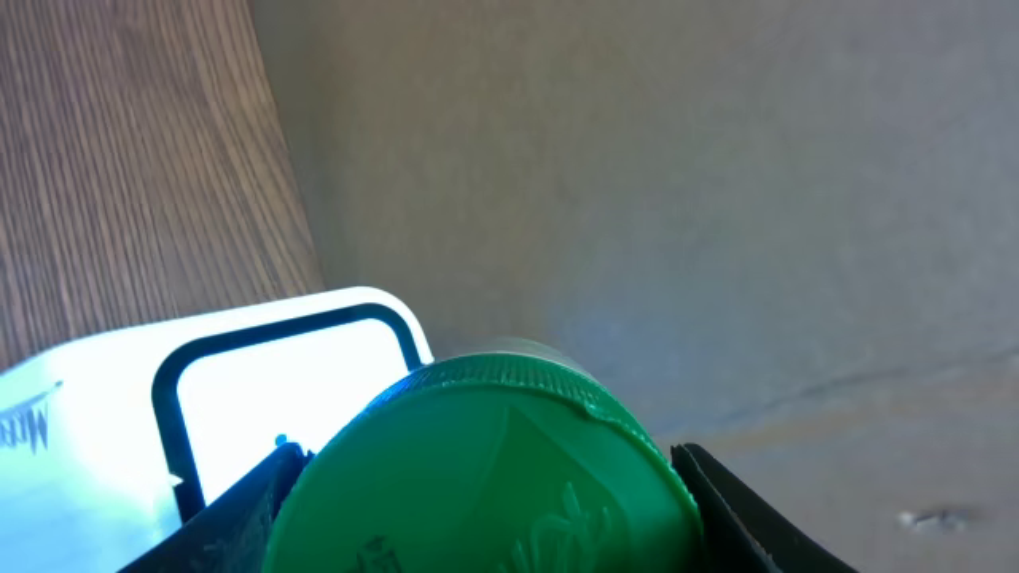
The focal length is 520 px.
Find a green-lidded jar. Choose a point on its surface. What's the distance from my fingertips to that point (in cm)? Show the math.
Where the fingertips would meet: at (503, 474), depth ≈ 9.5 cm
Green-lidded jar: at (497, 471), depth ≈ 7.0 cm
Ahead = object depth − fingertip depth = 7.0 − 9.5 = -2.5 cm
Right of the fingertips ≈ -0.1 cm
Down from the fingertips ≈ -0.9 cm
Straight-line distance = √(ahead² + right² + down²) = √((-2.5)² + (-0.1)² + (-0.9)²) = 2.7 cm
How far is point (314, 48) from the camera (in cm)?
32.4
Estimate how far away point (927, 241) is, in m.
0.16
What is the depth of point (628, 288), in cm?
21.4
